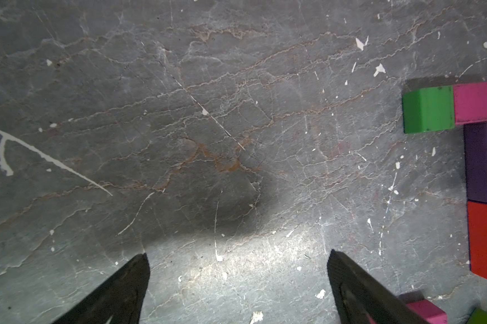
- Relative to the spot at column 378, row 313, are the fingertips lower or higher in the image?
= higher
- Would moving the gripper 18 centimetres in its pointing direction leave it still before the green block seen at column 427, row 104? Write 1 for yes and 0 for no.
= 0
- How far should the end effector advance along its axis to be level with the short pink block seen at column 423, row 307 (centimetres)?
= 2
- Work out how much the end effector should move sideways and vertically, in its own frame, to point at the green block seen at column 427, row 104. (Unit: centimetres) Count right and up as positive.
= (+14, +6)
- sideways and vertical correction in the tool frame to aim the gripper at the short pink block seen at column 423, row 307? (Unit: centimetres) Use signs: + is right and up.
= (+15, -8)
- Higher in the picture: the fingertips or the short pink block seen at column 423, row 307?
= the fingertips
